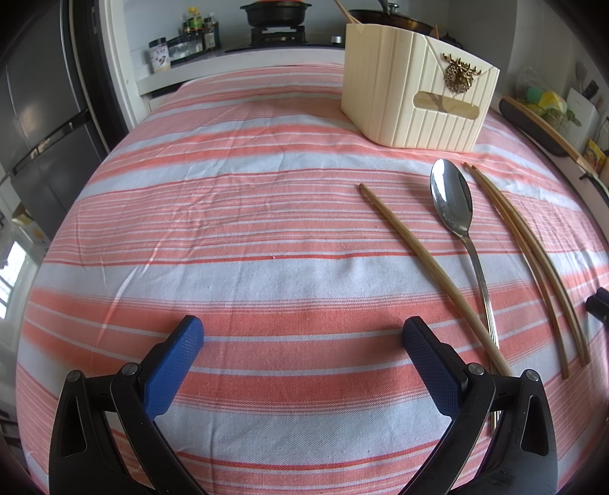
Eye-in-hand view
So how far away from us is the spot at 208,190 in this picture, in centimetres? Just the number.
16.5
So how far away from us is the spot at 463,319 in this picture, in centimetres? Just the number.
10.7
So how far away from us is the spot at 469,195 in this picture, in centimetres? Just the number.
14.5
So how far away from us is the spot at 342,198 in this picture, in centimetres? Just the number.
15.9
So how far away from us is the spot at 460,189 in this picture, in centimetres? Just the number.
14.6
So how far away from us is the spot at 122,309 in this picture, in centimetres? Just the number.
10.8
